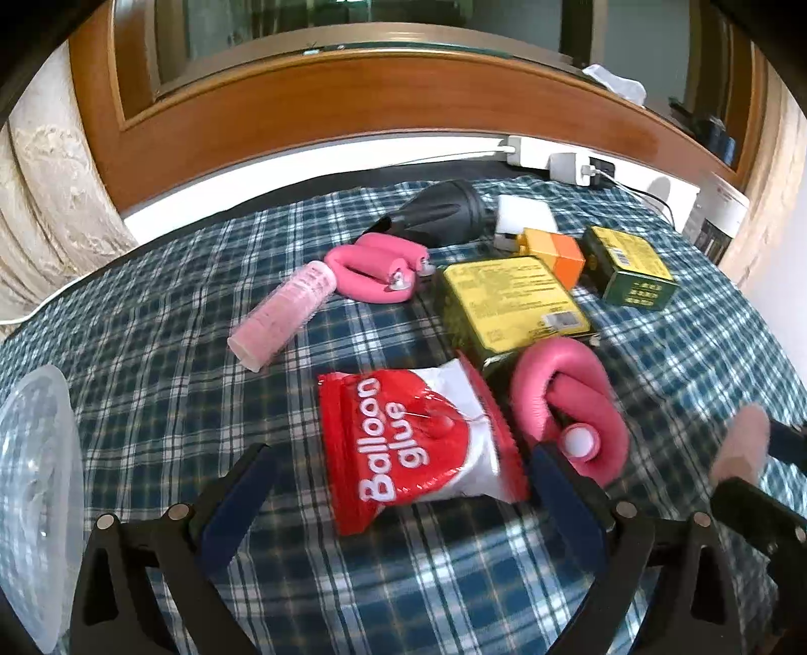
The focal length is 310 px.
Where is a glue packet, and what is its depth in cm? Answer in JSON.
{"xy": [410, 435], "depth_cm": 10.8}
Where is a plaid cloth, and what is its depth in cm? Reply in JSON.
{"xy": [463, 574], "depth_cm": 9.6}
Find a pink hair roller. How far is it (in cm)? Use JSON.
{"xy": [559, 374], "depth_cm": 11.7}
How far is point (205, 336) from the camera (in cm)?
17.3
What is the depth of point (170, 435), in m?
0.128
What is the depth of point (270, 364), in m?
0.160
